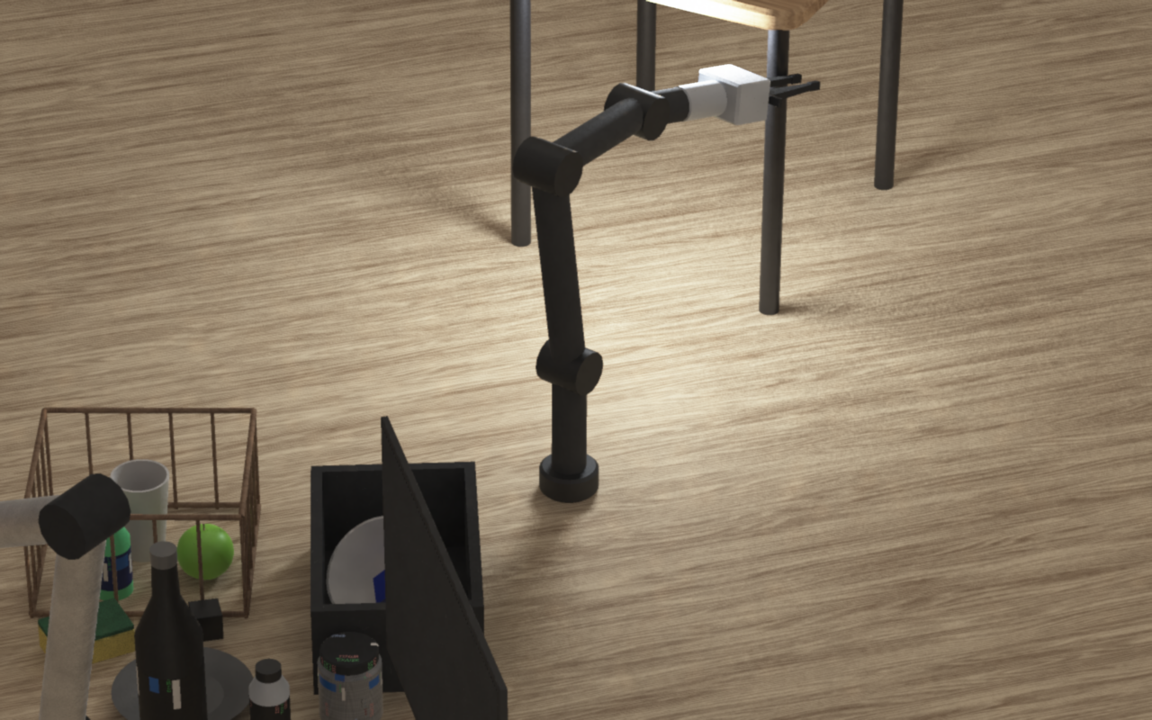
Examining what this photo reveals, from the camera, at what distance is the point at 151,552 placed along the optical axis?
4370 mm

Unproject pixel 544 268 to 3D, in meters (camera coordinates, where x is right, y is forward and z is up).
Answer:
(-0.037, 4.798, 0.110)

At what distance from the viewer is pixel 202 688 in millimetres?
4464

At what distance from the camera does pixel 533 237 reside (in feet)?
18.143

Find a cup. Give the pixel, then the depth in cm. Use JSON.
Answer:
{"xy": [144, 499], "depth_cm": 481.1}

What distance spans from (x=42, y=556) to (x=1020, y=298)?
140.1 cm

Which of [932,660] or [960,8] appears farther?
[960,8]

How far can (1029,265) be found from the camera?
5.473 metres

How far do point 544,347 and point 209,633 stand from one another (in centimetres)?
55.0

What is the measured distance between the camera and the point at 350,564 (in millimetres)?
4777

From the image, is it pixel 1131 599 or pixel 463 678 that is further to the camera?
pixel 1131 599

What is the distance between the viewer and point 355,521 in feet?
15.970

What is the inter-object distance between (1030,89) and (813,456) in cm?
104.4

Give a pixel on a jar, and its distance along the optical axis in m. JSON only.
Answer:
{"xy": [350, 678], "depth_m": 4.543}

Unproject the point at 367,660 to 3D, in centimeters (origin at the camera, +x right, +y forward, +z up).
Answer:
(-23.8, 454.4, -34.3)

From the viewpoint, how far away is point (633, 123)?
4.906 meters

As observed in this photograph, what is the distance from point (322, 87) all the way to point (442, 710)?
1867mm

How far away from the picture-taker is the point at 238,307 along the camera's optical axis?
17.621ft

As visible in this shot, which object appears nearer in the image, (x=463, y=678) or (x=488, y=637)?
(x=463, y=678)
